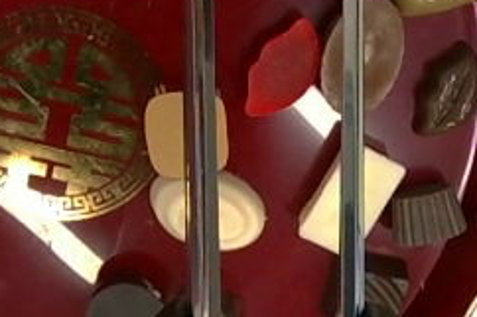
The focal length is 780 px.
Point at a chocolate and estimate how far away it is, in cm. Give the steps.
Position in the image: (450, 93)
Edge pixels: (447, 52), (447, 128)
Size in the image = 128 - 52 = 76 px
Physical size ~ 2.5 cm
Depth = focal length * physical size / size in the image = 780 * 2.5 / 76 = 25.7 cm
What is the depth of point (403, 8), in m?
0.243
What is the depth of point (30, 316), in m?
0.274
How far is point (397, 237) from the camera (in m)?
0.261
